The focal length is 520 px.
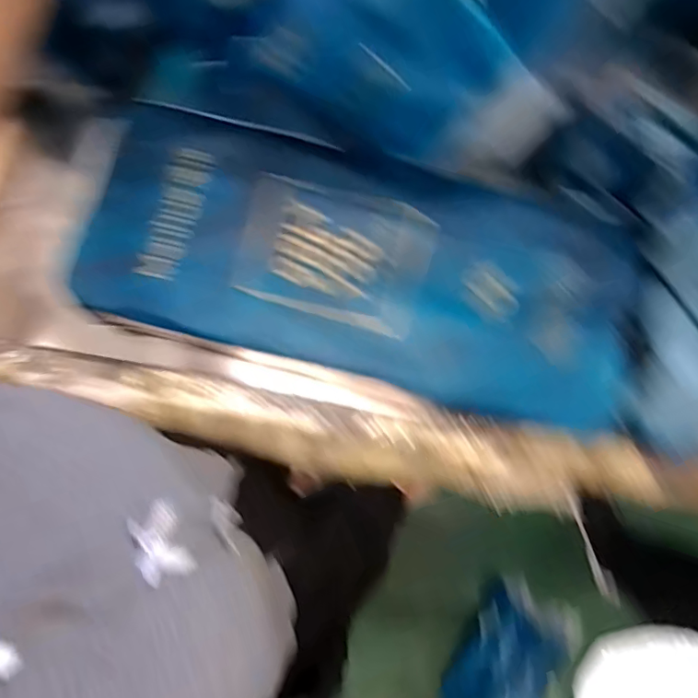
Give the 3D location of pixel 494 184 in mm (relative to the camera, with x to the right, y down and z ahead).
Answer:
(142, -161, 510)

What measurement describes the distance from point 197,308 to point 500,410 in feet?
0.99

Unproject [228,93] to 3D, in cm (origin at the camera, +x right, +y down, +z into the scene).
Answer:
(-12.2, -25.9, 52.6)

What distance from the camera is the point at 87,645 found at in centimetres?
19.5

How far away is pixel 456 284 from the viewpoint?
49.6cm

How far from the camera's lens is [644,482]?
16.34 inches

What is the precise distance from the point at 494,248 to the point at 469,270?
0.108ft

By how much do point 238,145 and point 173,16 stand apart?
0.17m

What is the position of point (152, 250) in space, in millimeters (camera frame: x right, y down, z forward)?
(-190, -95, 501)

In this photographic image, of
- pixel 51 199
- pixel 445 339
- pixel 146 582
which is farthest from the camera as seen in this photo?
pixel 51 199

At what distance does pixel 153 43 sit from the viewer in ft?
1.97

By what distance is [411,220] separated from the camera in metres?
0.51

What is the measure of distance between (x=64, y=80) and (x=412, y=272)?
432mm

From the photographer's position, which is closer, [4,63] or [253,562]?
[253,562]

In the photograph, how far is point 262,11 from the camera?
0.48 m

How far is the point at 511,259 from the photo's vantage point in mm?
499

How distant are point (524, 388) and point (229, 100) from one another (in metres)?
0.41

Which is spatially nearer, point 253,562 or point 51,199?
point 253,562

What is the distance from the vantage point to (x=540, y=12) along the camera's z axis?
385 millimetres

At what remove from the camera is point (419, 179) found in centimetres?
50.4

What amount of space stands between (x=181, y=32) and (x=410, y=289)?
0.39 m

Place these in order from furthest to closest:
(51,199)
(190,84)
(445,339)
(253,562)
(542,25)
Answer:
(51,199) → (190,84) → (445,339) → (542,25) → (253,562)

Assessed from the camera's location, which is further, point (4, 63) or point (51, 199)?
point (51, 199)
